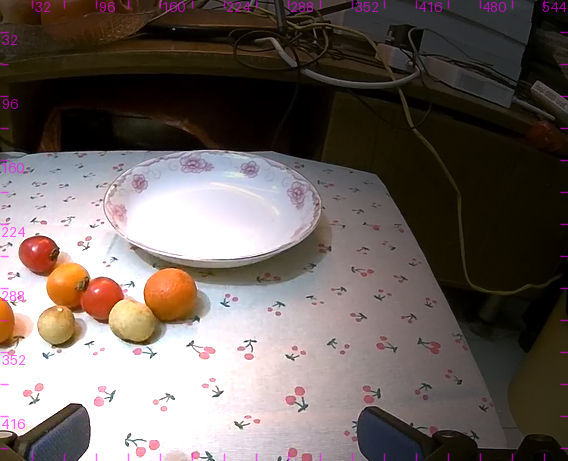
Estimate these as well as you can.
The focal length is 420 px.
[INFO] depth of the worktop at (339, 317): 11.4 inches
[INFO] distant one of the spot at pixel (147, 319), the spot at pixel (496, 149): The spot at pixel (496, 149)
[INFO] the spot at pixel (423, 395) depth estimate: 9.3 inches
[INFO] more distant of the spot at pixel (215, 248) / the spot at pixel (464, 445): The spot at pixel (215, 248)
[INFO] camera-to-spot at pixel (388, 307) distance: 12.0 inches
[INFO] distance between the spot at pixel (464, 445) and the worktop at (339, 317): 8.3 inches
